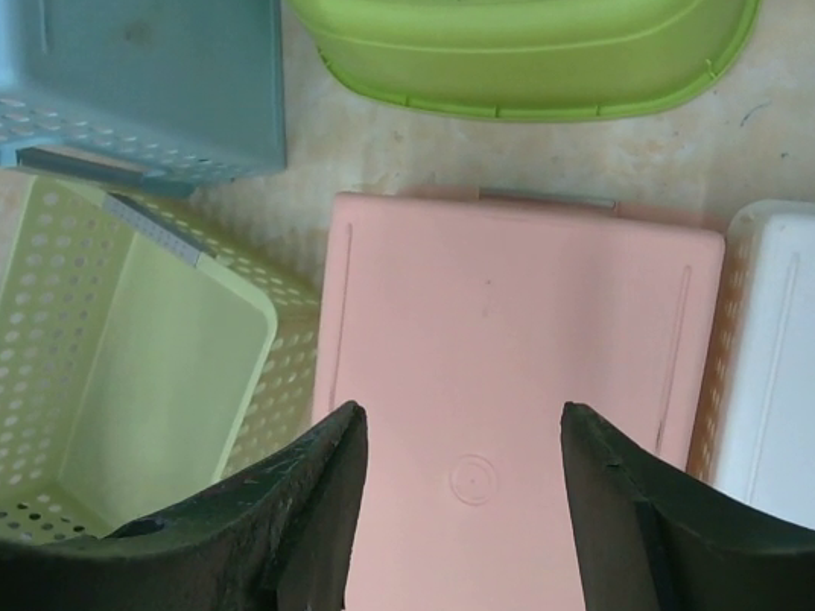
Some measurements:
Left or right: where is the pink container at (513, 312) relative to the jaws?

right

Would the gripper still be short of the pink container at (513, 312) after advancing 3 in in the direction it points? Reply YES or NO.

YES

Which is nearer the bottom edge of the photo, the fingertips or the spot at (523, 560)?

the spot at (523, 560)

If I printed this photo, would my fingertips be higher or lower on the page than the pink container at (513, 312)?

lower

